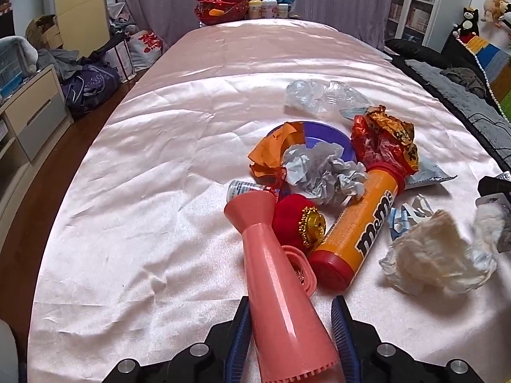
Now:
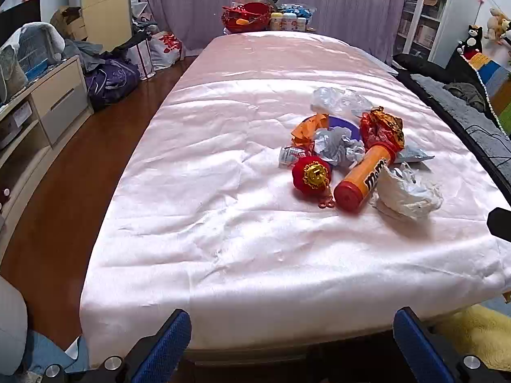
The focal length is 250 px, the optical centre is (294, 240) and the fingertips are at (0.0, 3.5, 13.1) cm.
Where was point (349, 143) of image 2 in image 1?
[341, 168]
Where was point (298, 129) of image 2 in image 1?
[258, 150]
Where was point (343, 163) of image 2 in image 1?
[332, 200]
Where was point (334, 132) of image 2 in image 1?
[316, 150]
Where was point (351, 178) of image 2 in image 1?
[335, 242]
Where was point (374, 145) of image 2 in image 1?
[374, 167]
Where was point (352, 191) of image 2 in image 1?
[335, 269]
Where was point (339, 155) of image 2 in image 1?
[325, 187]
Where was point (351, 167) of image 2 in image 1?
[345, 204]
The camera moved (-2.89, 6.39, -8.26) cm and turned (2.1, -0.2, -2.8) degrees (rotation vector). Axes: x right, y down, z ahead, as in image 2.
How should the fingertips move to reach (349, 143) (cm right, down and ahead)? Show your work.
In image 1: (341, 168)
Lens distortion: too large to triangulate
Depth by eye ≈ 23.4 cm
Right of the camera ≈ 5.5 cm
Down from the camera ≈ -9.7 cm
Offset = (right, down, depth) − fingertips = (5.5, -9.7, 23.4) − (0.0, 3.5, 13.1) = (5.5, -13.2, 10.3) cm
Between the fingers? no
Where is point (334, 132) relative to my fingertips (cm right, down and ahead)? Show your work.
In image 1: (316, 150)
Lens distortion: too large to triangulate
Depth by eye ≈ 23.6 cm
Right of the camera ≈ 4.1 cm
Down from the camera ≈ -11.1 cm
Offset = (right, down, depth) − fingertips = (4.1, -11.1, 23.6) − (0.0, 3.5, 13.1) = (4.1, -14.6, 10.5) cm
Between the fingers? no
